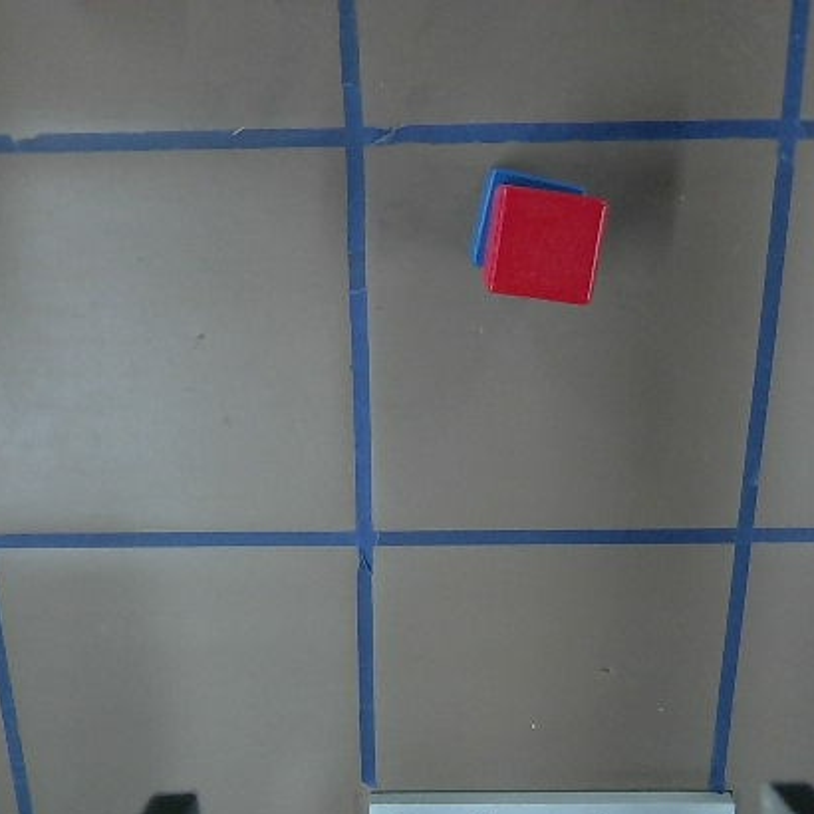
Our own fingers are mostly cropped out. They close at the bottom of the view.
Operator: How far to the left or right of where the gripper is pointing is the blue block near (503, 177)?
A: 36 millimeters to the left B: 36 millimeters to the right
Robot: B
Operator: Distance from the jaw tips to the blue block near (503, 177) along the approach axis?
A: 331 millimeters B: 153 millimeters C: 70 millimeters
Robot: A
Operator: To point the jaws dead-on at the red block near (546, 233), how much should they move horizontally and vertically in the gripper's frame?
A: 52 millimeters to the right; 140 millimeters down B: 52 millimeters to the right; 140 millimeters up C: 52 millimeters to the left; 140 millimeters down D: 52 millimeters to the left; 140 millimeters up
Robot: B
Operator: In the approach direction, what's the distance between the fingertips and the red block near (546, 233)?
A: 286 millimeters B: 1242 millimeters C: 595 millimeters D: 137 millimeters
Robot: A
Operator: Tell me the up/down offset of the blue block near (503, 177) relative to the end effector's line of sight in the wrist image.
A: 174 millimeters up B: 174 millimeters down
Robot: A
